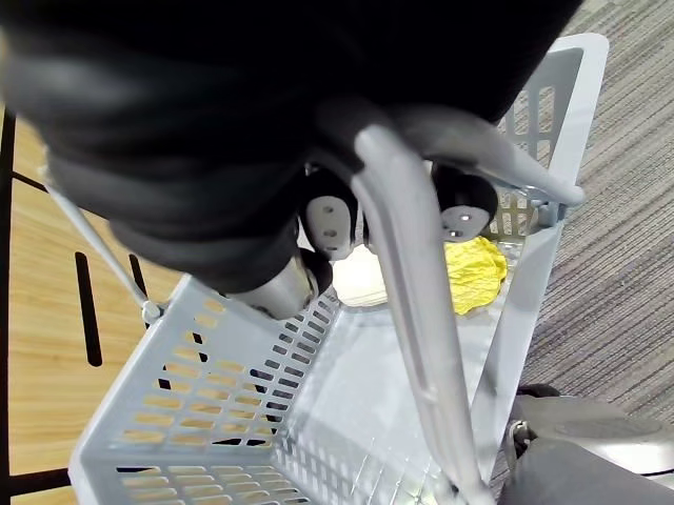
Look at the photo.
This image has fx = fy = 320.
Q1. In this picture, how far from the camera is the spot at (556, 488)?
A1. about 17.2 centimetres

Q2. How far away does the spot at (531, 263) sit from the point where this was shot?
A2. about 17.3 centimetres

Q3. From this vantage point, how far off is the spot at (548, 146)?
A3. about 23.3 centimetres

Q4. Find the real distance, not the image one, between the spot at (121, 464) and the spot at (556, 488).
A4. about 28.8 centimetres

Q5. Camera-to-spot at (637, 155) range?
A5. about 57.6 centimetres

